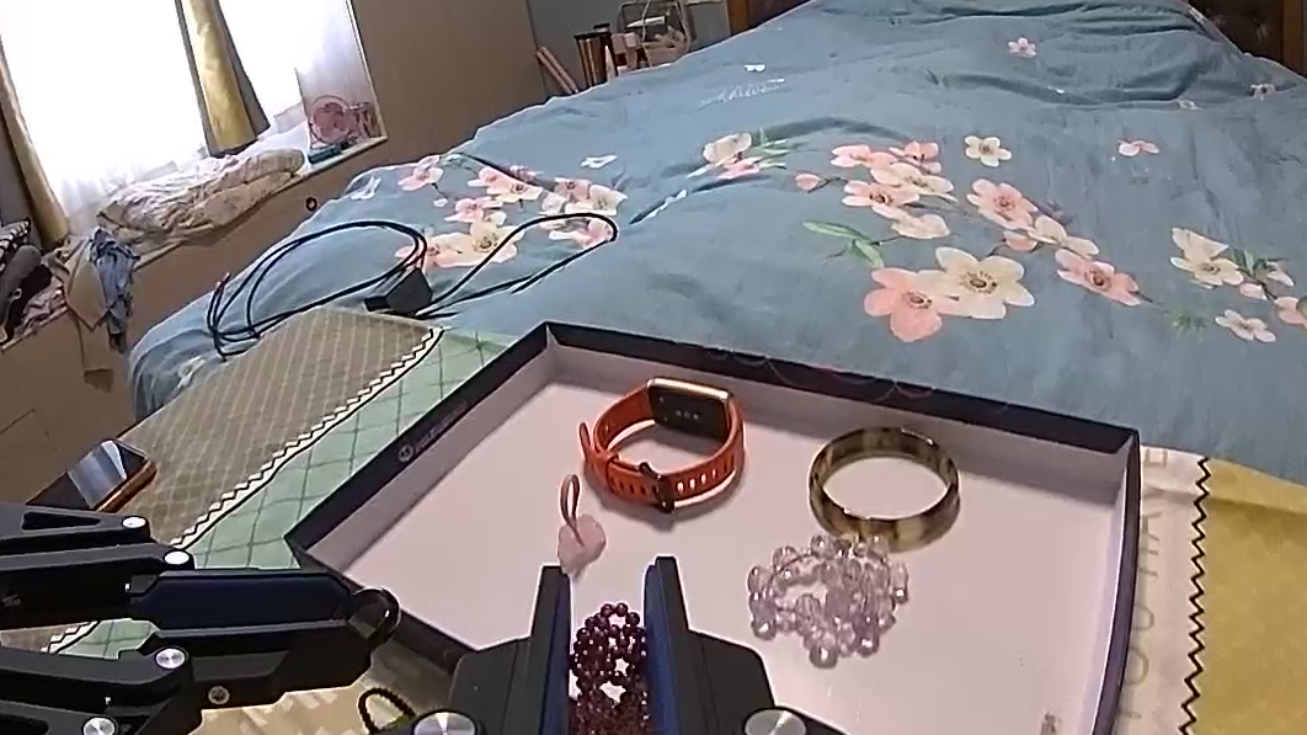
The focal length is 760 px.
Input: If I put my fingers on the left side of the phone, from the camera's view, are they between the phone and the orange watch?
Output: No.
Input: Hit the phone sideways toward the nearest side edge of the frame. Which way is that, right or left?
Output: Left.
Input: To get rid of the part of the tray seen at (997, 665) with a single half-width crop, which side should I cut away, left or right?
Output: Right.
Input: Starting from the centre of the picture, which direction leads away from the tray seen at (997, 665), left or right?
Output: Left.
